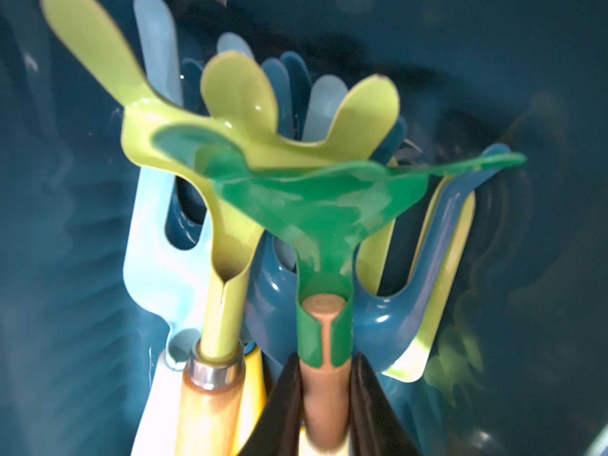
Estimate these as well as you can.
Input: I'd like to know which is nearer the camera: the spot at pixel (54, 328) or the spot at pixel (310, 369).
Output: spot at pixel (310, 369)
Input: Which is the more faraway one, the spot at pixel (122, 203) or the spot at pixel (292, 357)?
Output: spot at pixel (122, 203)
Input: Say the depth of the spot at pixel (138, 212). Use centimeters. Digits only.
Output: 10.3
Input: Work out how far the spot at pixel (310, 369) is from the spot at pixel (122, 203). Use centimeters. Digits only.
Output: 10.4
Input: Depth to the spot at pixel (77, 365), please. Use centimeters. Digits only.
Output: 13.4
Input: How far from the spot at pixel (54, 328) is the spot at pixel (138, 212) in centimeters? Digits only.
Output: 6.6
Input: Straight-line distance, the spot at pixel (198, 240) to the spot at pixel (77, 365) in centimeters? Digits only.
Output: 9.2
Input: Estimate how far from the lens the spot at pixel (198, 240) is. Use centimeters. Digits only.
Output: 10.8
